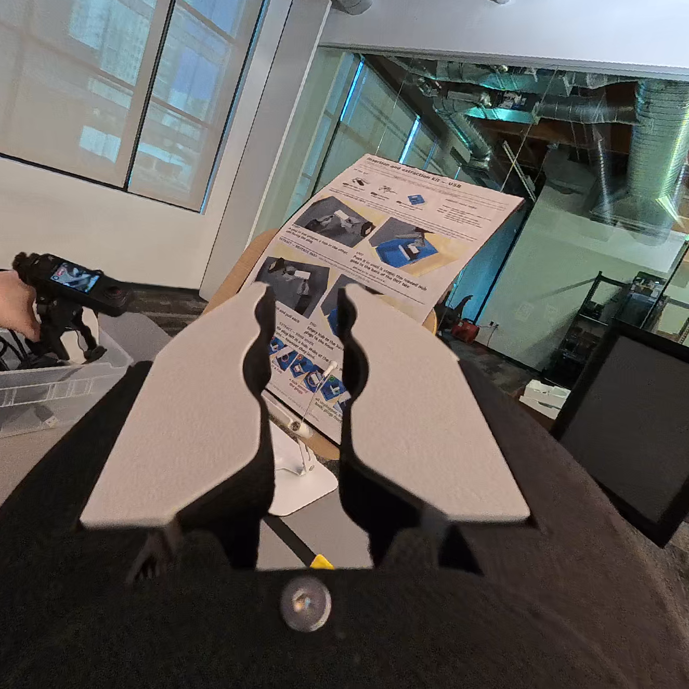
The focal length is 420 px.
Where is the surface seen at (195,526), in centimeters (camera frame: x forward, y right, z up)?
(6.6, -2.3, -2.8)

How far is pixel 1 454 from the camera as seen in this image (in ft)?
1.530

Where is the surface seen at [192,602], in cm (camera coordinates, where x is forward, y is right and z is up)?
(5.2, -1.9, -3.1)

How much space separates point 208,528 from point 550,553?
5.1 cm

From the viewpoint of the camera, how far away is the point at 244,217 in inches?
140.44

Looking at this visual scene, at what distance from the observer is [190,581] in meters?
0.053

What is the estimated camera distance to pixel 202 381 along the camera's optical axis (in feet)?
0.287

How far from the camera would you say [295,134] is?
361.4 cm

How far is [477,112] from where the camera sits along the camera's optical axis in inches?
171.01

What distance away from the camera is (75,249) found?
2828 millimetres

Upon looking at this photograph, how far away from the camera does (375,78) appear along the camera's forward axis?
4521 mm

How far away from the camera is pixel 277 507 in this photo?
0.580 m

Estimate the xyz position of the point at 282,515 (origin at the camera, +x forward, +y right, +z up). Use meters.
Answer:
(0.573, -0.087, -0.224)

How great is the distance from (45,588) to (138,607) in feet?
0.050
